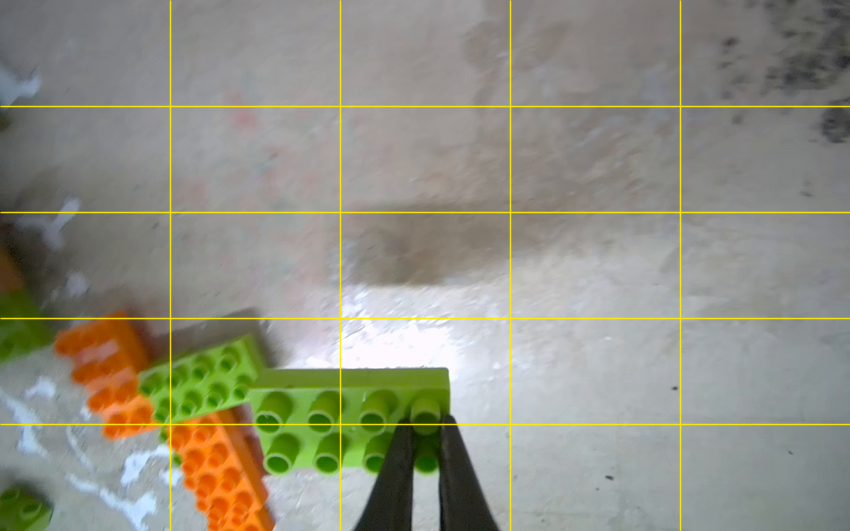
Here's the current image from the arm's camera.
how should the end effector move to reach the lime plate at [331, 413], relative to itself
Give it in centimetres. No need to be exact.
3 cm left, 1 cm up, 0 cm forward
